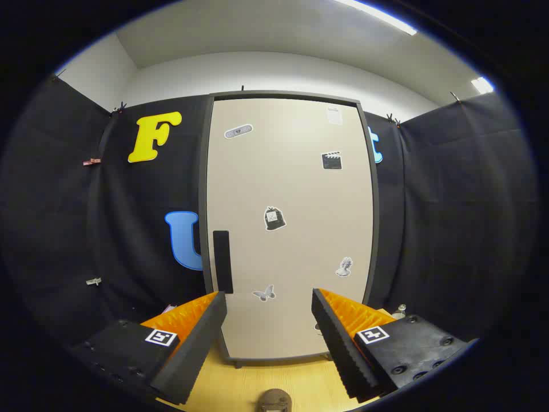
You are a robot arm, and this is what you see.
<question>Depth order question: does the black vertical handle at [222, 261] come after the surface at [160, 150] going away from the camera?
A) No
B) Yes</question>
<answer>A</answer>
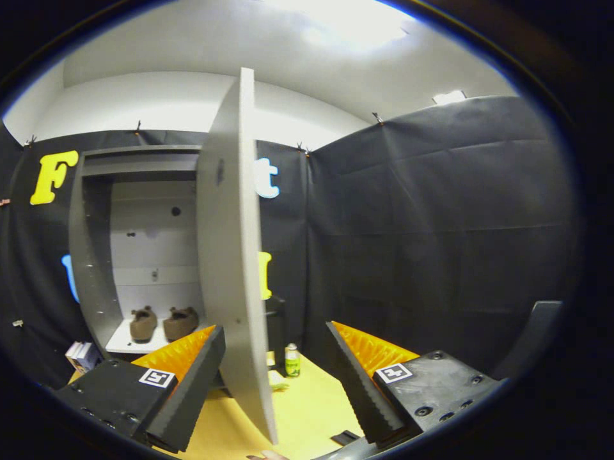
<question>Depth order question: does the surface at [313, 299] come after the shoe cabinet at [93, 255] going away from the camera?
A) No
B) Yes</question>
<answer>B</answer>
